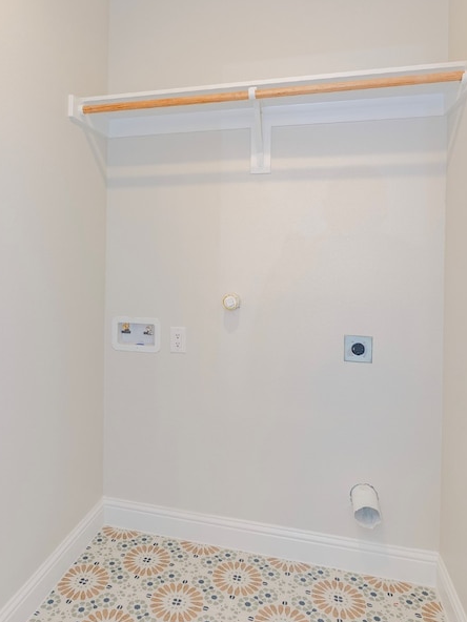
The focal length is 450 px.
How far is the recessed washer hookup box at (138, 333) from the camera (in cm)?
218.0
